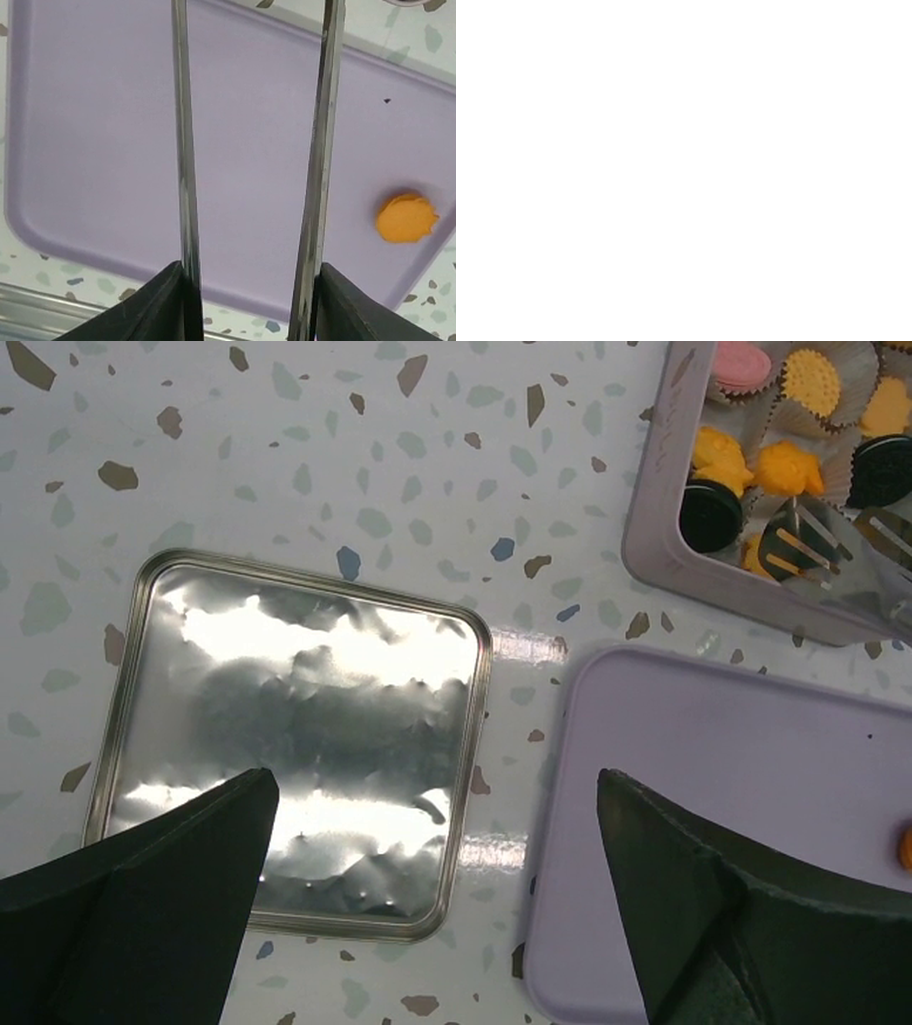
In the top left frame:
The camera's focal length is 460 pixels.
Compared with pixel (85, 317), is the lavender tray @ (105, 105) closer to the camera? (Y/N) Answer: Y
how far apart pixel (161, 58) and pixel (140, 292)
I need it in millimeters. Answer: 199 millimeters or so.
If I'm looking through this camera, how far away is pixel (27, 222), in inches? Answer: It's roughly 14.2 inches from the lens.
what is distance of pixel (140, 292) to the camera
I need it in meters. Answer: Its depth is about 0.113 meters.
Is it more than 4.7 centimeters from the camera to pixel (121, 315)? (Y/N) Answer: Y
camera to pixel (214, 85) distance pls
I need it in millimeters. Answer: It's about 290 millimeters away.
